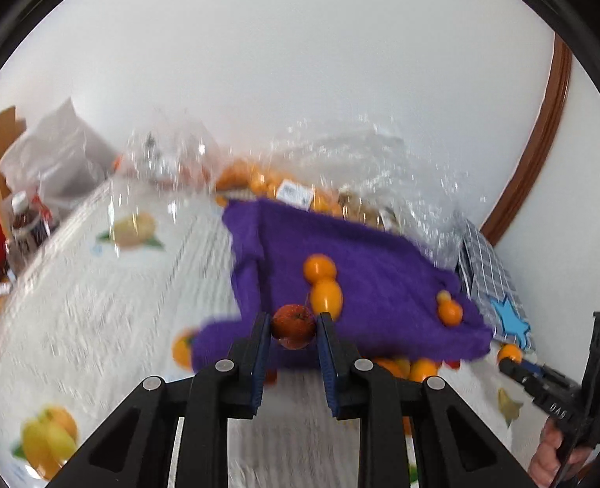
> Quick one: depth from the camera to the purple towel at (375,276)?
Its depth is about 0.32 m.
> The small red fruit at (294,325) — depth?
The depth is 0.11 m.
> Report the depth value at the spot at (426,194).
The spot at (426,194) sits about 0.40 m away.
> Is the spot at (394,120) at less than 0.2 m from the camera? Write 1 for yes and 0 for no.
0
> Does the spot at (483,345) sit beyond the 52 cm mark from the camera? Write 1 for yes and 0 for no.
0
